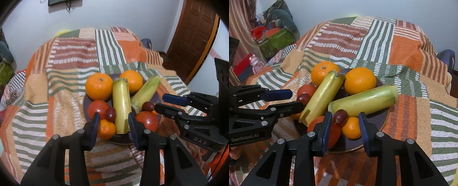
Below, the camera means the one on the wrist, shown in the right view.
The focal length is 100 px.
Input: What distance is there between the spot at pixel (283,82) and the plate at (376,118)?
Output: 29.9 cm
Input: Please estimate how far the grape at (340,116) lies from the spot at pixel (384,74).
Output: 18.4 cm
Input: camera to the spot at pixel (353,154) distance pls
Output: 13.2 cm
